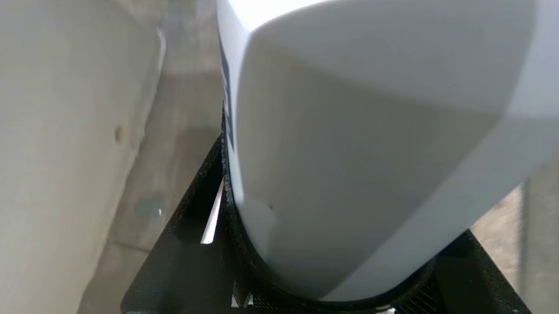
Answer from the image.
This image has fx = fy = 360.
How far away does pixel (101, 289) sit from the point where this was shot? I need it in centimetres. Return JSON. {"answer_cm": 31.7}
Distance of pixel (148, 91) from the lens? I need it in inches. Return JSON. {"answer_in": 14.5}
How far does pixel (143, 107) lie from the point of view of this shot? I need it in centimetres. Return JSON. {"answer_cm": 35.8}
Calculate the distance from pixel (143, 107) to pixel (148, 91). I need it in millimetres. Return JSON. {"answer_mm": 20}
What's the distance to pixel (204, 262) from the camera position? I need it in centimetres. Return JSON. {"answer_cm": 7.2}
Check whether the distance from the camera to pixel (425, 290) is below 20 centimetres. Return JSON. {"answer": true}
